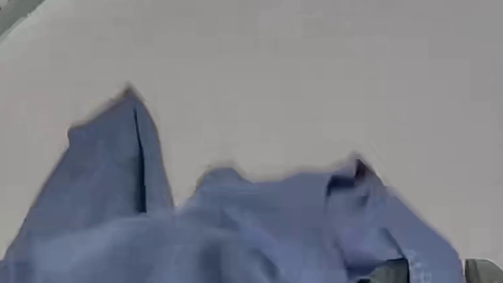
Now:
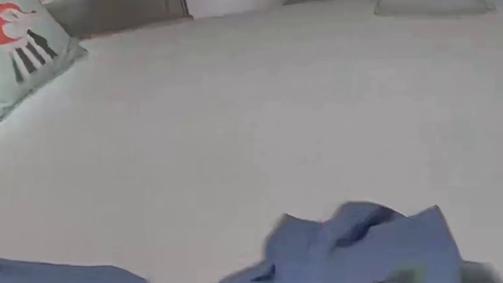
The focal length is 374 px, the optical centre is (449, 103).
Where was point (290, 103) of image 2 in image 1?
out of view
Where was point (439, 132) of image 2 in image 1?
out of view
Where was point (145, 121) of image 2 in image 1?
out of view
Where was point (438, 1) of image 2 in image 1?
out of view
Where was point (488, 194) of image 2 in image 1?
out of view
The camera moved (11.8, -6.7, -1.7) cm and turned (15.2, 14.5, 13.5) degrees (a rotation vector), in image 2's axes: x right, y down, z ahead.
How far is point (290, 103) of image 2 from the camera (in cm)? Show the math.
In image 1: out of view, so can't triangulate
Depth by eye ≈ 52.0 cm
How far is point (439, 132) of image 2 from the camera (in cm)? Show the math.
In image 1: out of view, so can't triangulate
Depth by eye ≈ 45.6 cm
